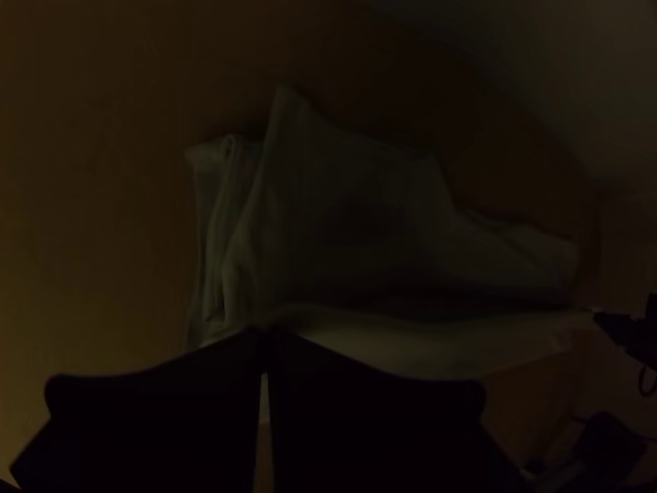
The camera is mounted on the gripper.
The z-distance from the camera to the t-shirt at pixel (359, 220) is 0.22 m.
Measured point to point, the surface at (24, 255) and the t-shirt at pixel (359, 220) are 0.25 m apart.
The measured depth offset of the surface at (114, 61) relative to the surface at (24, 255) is 0.03 m.
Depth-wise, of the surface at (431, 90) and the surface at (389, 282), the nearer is the surface at (389, 282).
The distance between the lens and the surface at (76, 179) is 0.17 m.
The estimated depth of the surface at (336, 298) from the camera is 0.21 m.
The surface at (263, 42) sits 0.24 m from the camera.
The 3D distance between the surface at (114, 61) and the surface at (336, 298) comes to 0.26 m.
